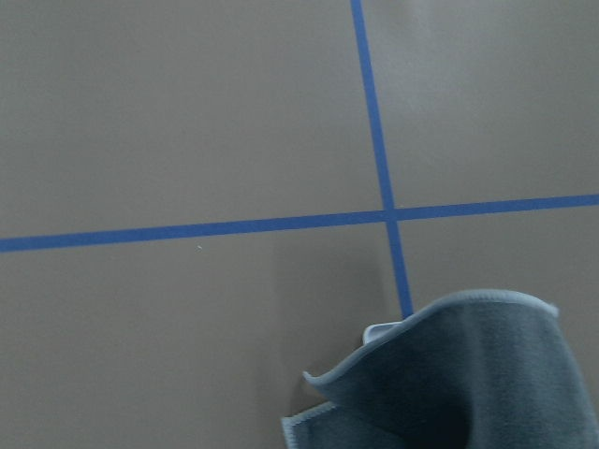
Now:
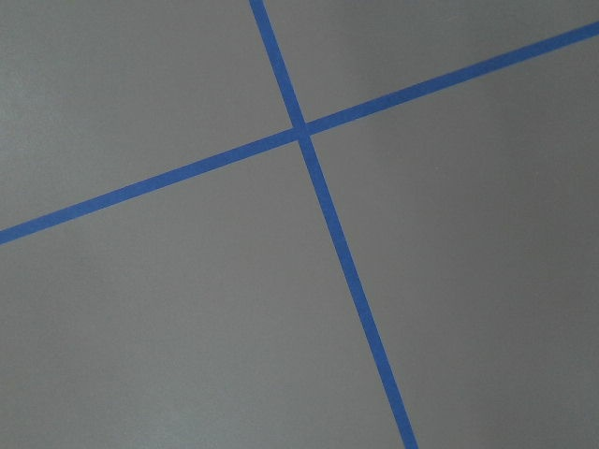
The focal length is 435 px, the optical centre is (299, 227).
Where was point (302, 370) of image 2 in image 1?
out of view
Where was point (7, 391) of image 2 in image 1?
out of view
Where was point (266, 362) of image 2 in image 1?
out of view
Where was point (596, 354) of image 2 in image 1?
out of view
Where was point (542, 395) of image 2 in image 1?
out of view
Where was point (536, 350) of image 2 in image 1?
out of view
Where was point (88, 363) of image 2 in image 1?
out of view
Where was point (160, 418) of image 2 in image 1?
out of view
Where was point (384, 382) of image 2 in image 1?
out of view
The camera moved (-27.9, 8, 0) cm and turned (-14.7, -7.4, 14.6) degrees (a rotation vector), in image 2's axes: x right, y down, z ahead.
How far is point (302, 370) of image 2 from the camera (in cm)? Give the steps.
Same point in image 1: out of view, so can't triangulate
Estimated depth: about 33.8 cm
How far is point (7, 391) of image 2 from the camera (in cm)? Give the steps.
Same point in image 1: out of view, so can't triangulate
Estimated depth: about 33.9 cm
